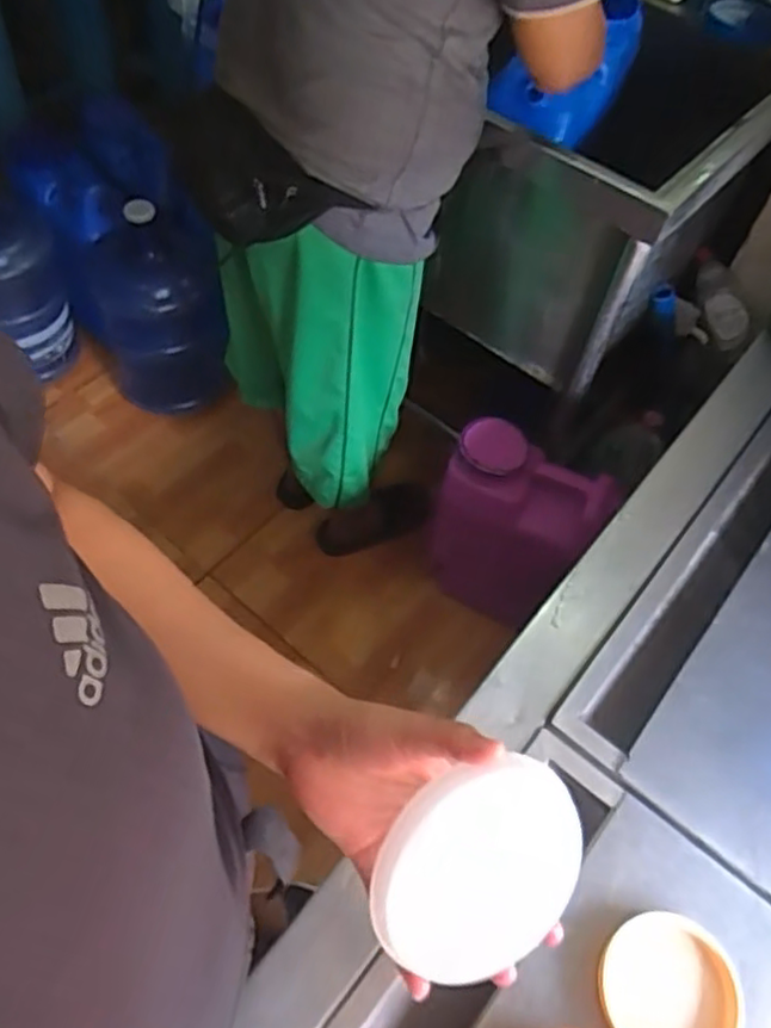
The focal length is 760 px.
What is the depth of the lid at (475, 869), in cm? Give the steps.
Edge pixels: (472, 765), (472, 985)
Actual span ≈ 10.4 cm
Span in pixels = 985 - 765 = 220 px
Depth = focal length × actual span / span in pixels = 760 × 10.4 / 220 = 35.9 cm
